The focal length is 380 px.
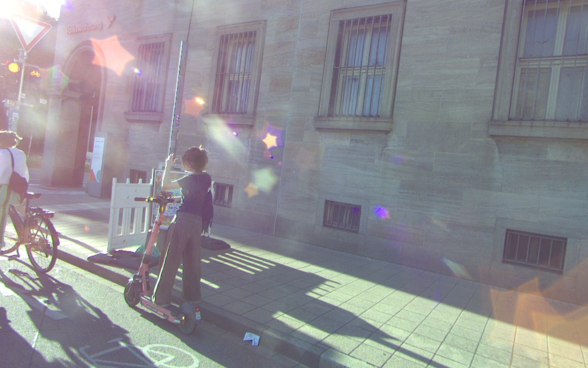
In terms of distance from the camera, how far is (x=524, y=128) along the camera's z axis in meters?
5.76

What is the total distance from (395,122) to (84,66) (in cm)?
1223

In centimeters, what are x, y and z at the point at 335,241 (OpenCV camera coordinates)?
(85, 110, 754)

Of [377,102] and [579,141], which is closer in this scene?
[579,141]

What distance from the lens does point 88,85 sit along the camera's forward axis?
14.8 m

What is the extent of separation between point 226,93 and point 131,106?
142 inches

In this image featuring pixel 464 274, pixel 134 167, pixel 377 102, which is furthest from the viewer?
pixel 134 167

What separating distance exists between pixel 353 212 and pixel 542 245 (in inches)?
128

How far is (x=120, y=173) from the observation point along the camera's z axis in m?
11.7

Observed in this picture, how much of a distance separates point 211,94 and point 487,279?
291 inches

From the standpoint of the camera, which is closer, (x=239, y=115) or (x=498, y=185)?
(x=498, y=185)

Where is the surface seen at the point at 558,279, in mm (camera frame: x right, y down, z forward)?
(3961, 1382, 5493)

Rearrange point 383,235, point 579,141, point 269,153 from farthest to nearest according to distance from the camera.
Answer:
point 269,153 → point 383,235 → point 579,141

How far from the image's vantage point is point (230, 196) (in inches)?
368

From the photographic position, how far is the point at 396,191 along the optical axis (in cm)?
694

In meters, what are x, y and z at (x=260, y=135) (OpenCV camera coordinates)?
(-0.77, -1.08, 8.79)

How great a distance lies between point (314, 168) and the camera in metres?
7.93

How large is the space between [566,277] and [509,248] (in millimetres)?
827

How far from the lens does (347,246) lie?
742 centimetres

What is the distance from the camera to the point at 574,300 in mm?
5355

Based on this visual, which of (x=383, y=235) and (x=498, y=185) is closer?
(x=498, y=185)

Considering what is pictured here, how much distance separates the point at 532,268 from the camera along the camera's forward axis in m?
5.75

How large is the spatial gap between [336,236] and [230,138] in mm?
3642
